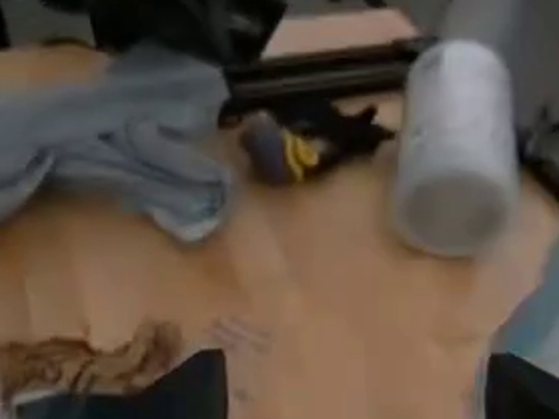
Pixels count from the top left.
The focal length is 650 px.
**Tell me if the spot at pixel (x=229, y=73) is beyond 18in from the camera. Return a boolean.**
True

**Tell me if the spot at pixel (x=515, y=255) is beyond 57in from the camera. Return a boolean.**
False

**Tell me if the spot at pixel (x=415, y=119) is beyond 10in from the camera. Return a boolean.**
True

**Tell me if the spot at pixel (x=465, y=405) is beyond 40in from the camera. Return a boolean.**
False

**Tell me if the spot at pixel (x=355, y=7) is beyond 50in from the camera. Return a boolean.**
True

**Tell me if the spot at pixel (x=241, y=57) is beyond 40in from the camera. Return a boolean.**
False

